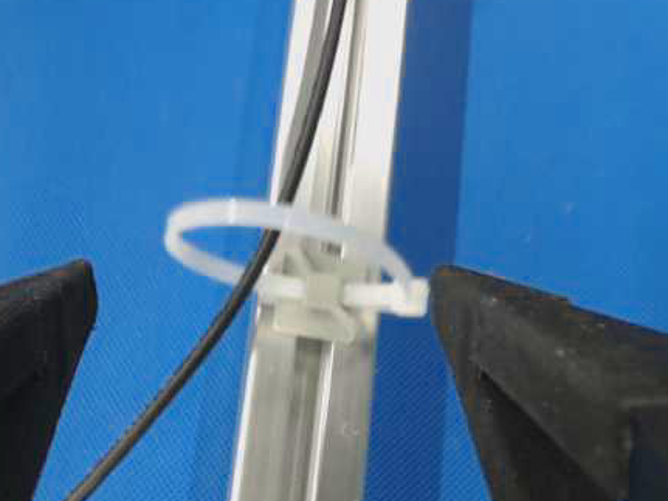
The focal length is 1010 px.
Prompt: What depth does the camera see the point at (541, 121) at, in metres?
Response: ~0.287 m.

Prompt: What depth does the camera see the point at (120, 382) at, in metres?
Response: ~0.252 m.

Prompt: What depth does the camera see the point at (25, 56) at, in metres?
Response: ~0.277 m.

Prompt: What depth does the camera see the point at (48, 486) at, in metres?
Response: ~0.242 m.

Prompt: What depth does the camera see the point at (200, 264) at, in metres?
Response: ~0.215 m.

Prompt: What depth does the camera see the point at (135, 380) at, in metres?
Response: ~0.253 m.

